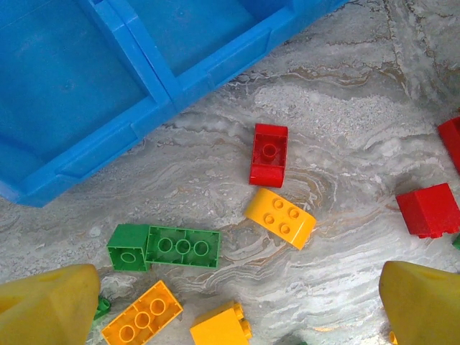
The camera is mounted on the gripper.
Switching this landscape shot to portrait by rotating it 90 degrees to the right, is the yellow lego near (269, 210) below or above the red lego near (430, 211)? Answer: Above
To line up the gripper with the green brick near (175, 246), which way, right or left, should the gripper be moved in the camera's view? Answer: Left
Would moving the yellow lego near (269, 210) leftward in the camera view bring it horizontally closer to the red lego near (430, 211)? Answer: No
